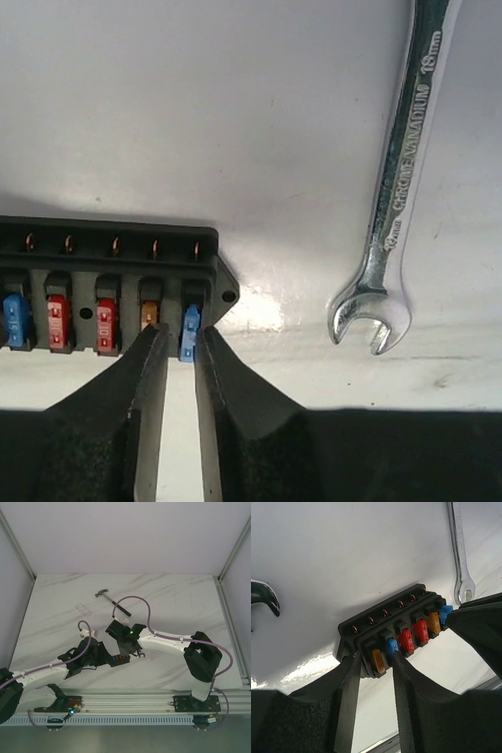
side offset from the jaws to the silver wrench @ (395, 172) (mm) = 81 to the right
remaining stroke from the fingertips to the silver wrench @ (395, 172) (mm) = 54
